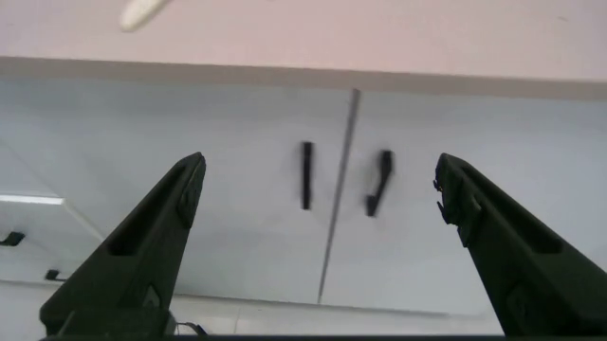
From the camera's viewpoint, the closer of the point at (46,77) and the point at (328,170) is the point at (46,77).
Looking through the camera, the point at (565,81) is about 23.4cm away.
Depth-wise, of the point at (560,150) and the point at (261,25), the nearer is the point at (261,25).
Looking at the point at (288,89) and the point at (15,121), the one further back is the point at (15,121).
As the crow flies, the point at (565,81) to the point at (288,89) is 21.4cm.
